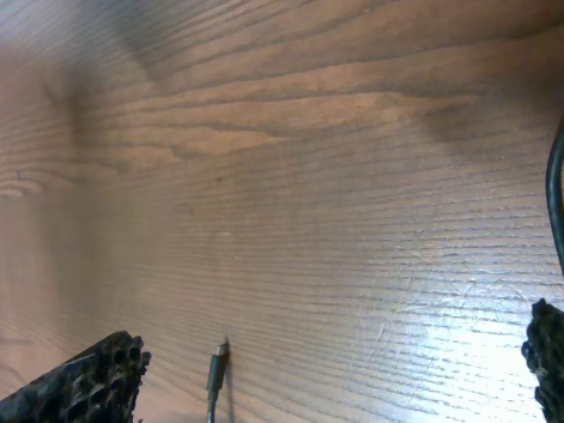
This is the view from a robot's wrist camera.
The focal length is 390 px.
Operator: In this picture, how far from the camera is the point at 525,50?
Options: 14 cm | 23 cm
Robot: 14 cm
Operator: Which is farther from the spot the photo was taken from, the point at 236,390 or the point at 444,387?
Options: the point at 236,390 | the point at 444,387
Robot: the point at 236,390
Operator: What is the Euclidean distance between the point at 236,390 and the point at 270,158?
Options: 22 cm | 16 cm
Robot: 16 cm
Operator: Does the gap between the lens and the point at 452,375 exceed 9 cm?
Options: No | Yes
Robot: Yes
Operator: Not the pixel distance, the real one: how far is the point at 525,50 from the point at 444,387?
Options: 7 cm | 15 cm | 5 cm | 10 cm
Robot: 15 cm
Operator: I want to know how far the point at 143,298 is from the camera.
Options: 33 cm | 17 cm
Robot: 33 cm
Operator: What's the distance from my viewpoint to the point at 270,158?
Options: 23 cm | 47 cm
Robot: 23 cm
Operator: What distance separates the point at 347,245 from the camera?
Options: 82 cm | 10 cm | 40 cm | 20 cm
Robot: 20 cm
